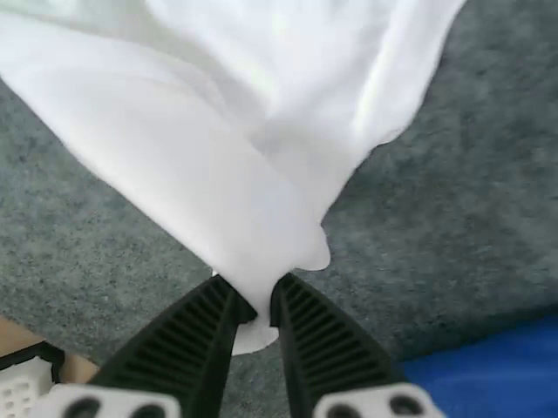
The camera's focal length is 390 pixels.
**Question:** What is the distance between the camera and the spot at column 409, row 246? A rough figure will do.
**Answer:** About 22 centimetres from the camera.

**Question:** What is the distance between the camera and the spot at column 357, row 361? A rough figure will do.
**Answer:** About 9 centimetres from the camera.

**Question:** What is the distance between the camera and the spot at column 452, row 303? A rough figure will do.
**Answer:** About 23 centimetres from the camera.

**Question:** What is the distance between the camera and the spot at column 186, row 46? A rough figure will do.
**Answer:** About 17 centimetres from the camera.

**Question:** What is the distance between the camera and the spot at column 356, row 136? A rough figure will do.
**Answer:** About 18 centimetres from the camera.

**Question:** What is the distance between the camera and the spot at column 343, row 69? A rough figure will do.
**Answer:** About 17 centimetres from the camera.

